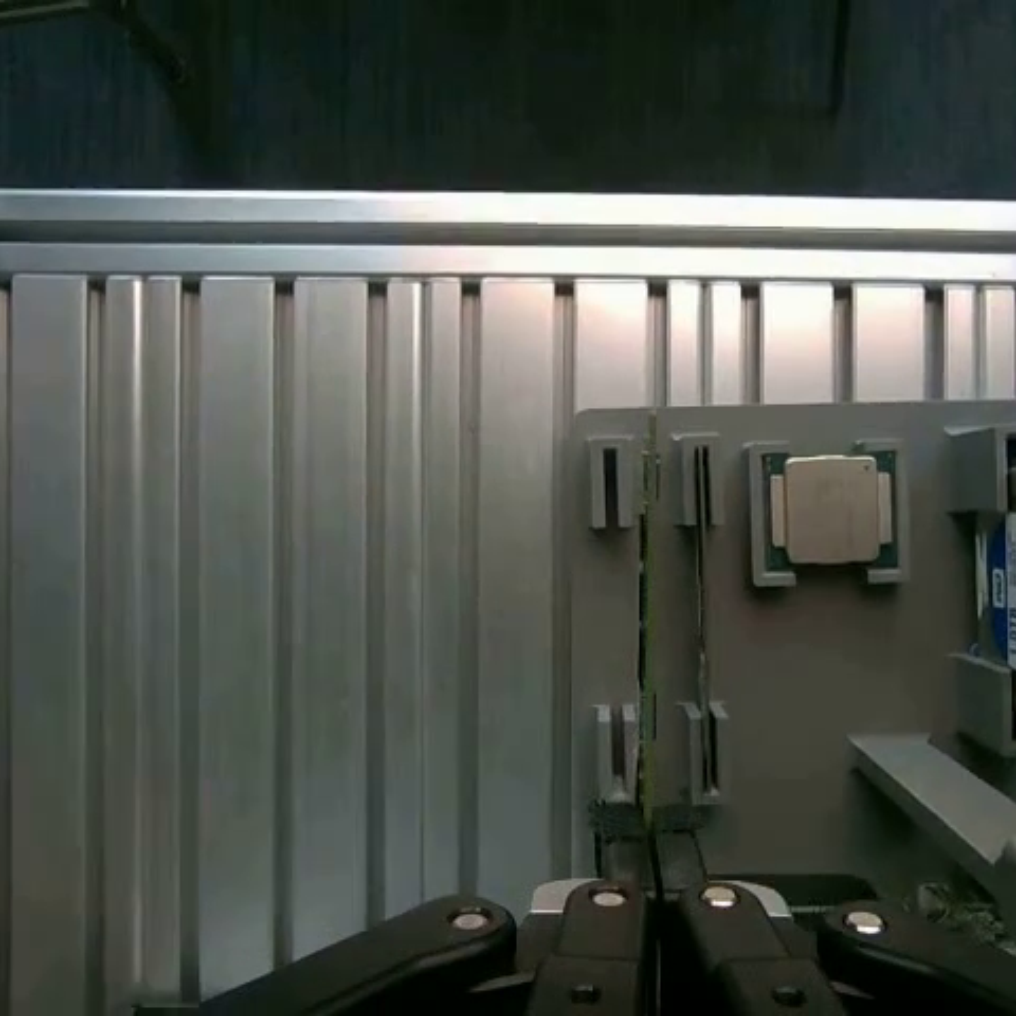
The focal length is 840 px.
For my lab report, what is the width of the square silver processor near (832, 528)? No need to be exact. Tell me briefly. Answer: In reality, the square silver processor near (832, 528) is 4cm wide.
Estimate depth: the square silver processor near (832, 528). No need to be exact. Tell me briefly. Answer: Relative to the camera, the square silver processor near (832, 528) sits at a depth of 34cm.
